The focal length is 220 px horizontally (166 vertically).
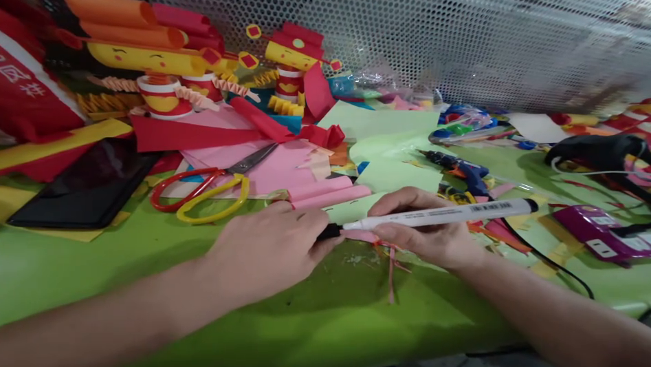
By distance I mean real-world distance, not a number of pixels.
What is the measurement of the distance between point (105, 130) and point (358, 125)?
0.402 m

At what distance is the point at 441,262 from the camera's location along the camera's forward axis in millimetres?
163

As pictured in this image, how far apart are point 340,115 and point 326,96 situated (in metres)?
0.077

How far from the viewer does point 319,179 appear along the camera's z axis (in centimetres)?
30.6

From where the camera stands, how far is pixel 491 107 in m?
0.676

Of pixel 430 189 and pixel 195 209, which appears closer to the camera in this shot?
pixel 195 209

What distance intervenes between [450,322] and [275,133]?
0.361 meters

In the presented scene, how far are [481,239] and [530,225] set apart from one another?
10.8 cm

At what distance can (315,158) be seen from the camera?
1.134ft

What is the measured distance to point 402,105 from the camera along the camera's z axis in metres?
0.488

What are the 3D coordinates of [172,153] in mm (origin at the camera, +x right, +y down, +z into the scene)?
(-219, -56, 302)

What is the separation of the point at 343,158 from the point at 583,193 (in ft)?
1.555

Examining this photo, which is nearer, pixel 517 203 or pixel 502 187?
pixel 517 203

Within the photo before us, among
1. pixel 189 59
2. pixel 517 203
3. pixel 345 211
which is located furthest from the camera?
pixel 189 59

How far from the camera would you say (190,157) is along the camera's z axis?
11.73 inches

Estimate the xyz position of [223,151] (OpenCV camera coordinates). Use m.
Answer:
(-0.151, -0.062, 0.315)

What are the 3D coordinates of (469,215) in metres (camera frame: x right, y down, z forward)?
(0.101, 0.029, 0.155)

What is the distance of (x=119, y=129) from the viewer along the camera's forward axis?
30.5cm

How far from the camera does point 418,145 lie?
43.9 centimetres

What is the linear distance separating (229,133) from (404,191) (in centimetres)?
30.7

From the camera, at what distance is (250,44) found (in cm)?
42.8

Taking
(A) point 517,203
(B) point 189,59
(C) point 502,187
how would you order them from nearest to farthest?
(A) point 517,203 → (B) point 189,59 → (C) point 502,187
